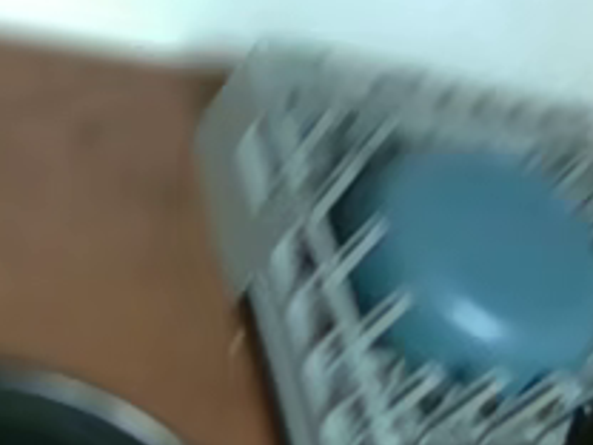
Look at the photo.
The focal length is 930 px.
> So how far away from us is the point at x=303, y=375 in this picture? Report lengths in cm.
58.0 centimetres
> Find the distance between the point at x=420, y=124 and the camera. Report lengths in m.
0.803 metres
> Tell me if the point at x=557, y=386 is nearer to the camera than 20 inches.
no
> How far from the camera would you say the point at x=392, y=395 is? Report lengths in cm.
62.9 centimetres
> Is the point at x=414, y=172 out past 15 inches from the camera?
yes
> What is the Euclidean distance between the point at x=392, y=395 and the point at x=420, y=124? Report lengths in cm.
26.3 centimetres
